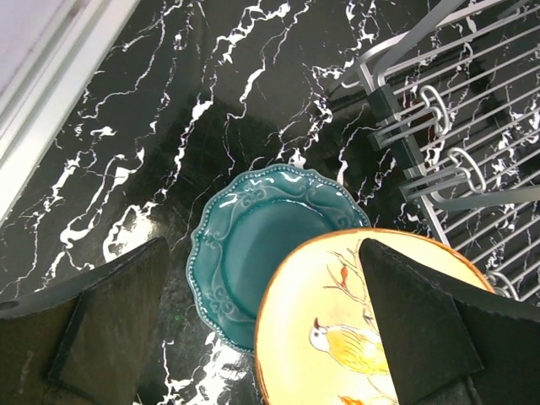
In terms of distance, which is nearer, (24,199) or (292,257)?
(292,257)

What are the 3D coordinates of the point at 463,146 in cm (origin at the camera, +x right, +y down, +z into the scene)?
(25.7, -7.9, 43.5)

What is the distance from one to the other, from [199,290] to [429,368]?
0.262 m

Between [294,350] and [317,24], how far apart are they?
0.370 metres

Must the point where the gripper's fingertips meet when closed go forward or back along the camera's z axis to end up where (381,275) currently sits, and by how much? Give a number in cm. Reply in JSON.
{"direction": "back", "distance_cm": 2.5}

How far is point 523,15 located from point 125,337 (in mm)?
638

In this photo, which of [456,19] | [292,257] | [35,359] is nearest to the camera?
[35,359]

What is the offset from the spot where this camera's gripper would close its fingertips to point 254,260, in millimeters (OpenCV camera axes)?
(-16, 39, 205)

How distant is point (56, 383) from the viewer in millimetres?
70

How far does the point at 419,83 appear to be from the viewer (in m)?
0.395

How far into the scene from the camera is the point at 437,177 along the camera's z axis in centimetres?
29.6

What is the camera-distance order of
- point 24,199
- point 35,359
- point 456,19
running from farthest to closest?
point 456,19, point 24,199, point 35,359

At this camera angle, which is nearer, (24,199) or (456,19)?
(24,199)

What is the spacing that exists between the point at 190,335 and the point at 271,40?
1.128 ft

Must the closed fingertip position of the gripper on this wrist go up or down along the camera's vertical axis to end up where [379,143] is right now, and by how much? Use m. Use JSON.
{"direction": "up", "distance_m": 0.082}

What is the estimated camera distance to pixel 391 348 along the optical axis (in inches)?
4.55

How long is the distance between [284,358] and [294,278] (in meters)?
0.070

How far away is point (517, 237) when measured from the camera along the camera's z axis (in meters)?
0.441

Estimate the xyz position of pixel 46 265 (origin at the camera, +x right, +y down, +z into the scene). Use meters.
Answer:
(-0.217, 0.058, 0.315)

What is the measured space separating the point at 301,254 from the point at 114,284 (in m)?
0.197

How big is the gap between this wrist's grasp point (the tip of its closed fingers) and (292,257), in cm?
13.3

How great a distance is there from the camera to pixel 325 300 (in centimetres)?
28.3

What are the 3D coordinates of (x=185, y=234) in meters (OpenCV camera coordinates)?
(-0.091, 0.031, 0.346)

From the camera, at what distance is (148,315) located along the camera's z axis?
0.405 ft

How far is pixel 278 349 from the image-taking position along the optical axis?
0.281 m

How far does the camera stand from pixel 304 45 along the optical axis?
395mm
